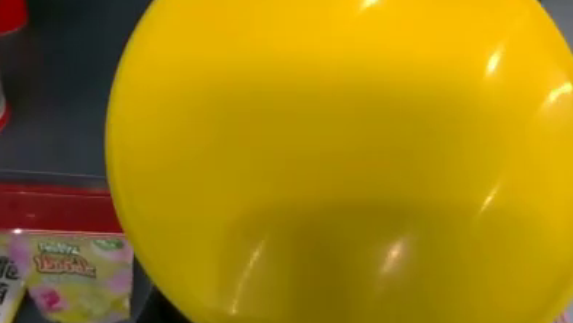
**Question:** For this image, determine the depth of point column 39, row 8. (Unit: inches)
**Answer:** 18.2 in

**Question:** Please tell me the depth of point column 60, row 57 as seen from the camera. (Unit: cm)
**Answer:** 42.3 cm

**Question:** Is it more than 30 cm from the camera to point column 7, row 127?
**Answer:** Yep

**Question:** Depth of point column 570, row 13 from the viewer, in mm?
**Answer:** 3062 mm

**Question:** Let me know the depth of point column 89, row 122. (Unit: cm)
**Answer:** 37.8 cm

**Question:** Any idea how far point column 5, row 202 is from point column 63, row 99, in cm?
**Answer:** 10.1 cm

